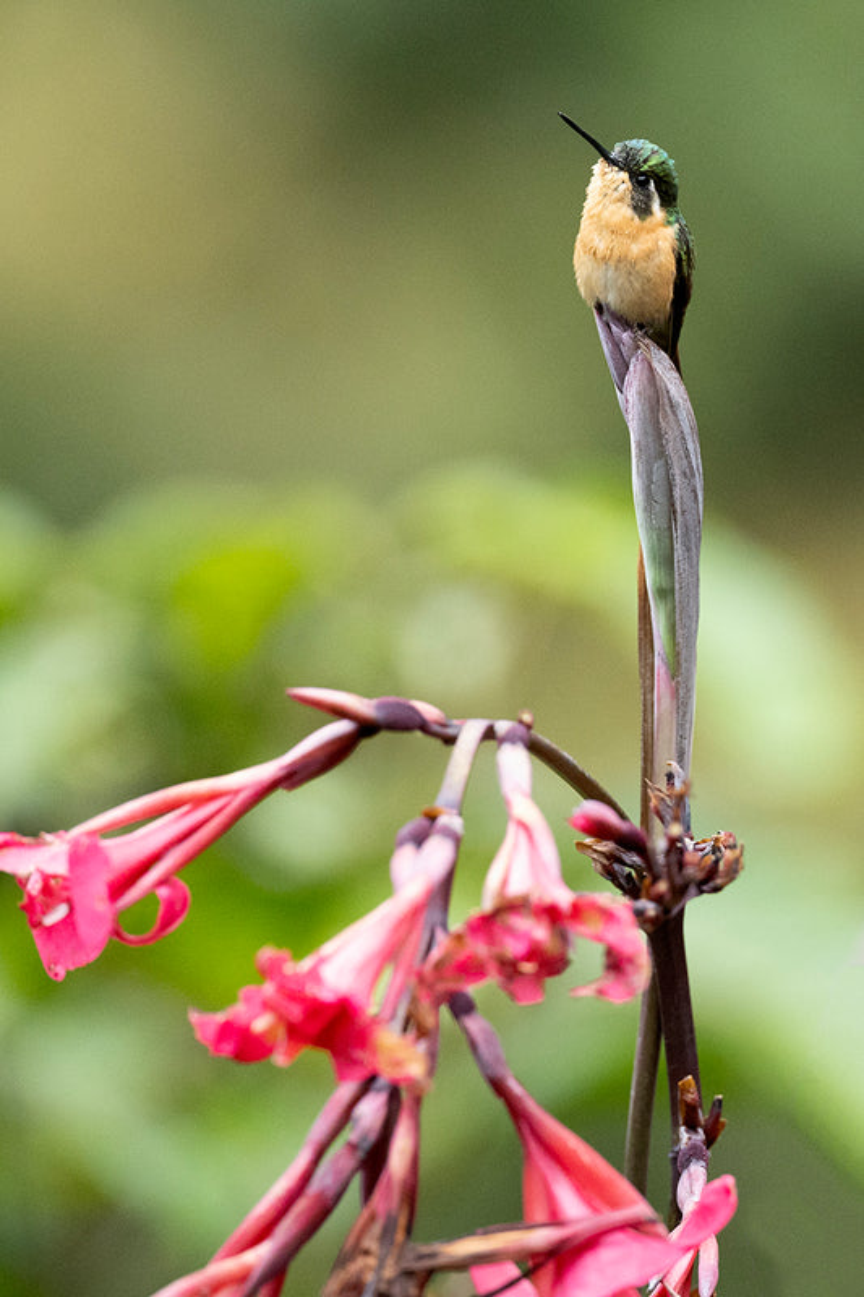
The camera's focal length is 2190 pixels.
### What's the camera depth reading for the red-pink blossom at (333, 997)?
52.9 cm.

### From this vantage point, how far off is the pink tubular flower at (534, 910)?
53.4 cm.

### For this image, determine the depth of the spot at pixel (360, 1083).
54.0 cm.

### What distance is the spot at pixel (132, 871) from the camera at?
60.9 cm.

### What's the depth of the spot at pixel (347, 1027) in this frame?
53.1 cm.

### Any idea how far the red-pink blossom at (333, 997) is from the pink tubular flower at (534, 910)?
5.3 cm.

### Find the distance between the spot at pixel (500, 913) and the camera.
52.9 cm.

### What's the 3D distance the spot at pixel (347, 1027) to the spot at pixel (360, 1083)?
1.8 cm.

